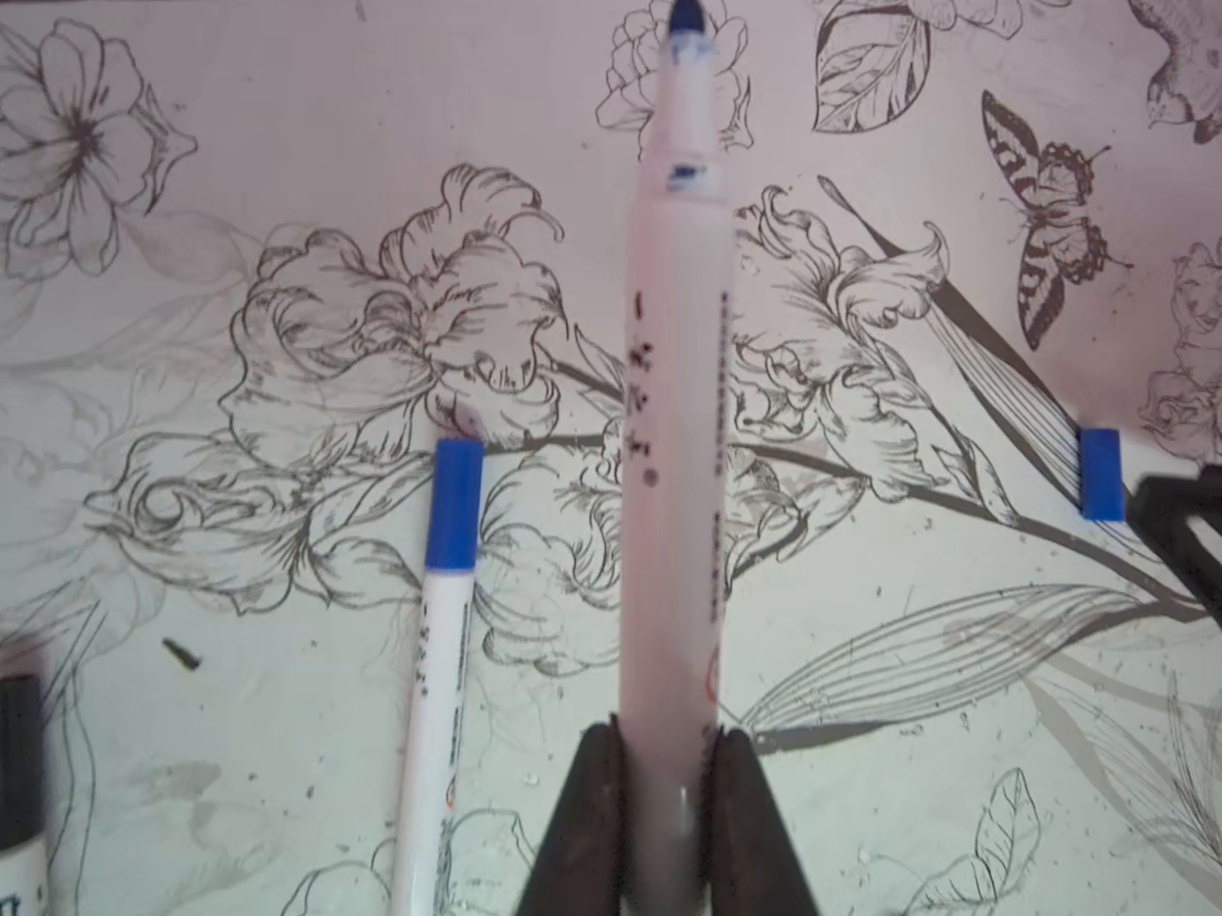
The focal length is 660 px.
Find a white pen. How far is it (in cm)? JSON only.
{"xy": [677, 303], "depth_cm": 7.6}
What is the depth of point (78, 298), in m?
0.171
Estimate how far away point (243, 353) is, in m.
0.181
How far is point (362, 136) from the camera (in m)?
0.194
